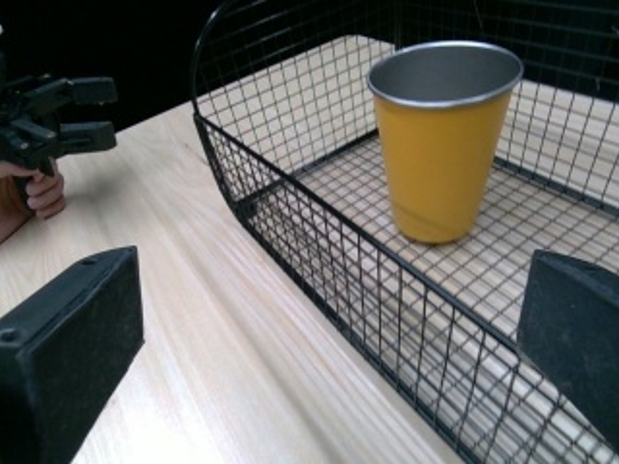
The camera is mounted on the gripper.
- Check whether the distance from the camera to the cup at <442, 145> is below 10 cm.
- no
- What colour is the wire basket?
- Black
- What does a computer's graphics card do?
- It processes and produces the images shown on the screen.
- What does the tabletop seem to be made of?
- Light-coloured wood
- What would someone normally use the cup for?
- Holding drinks
